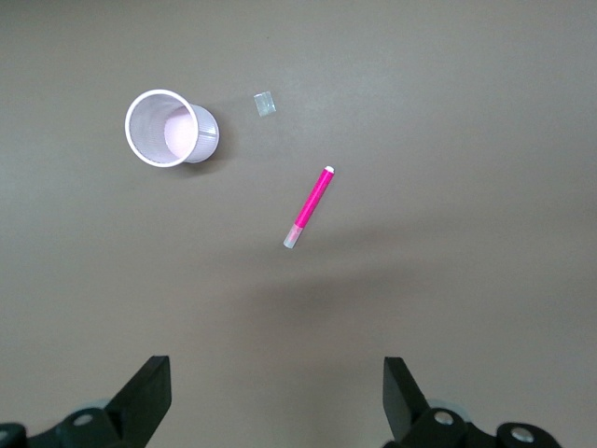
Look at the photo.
### Is the claim 'the cup is not on the left side of the photo' correct?
no

### If the cup were pushed to the left in the image, would it end up nearer the photo's centre?
no

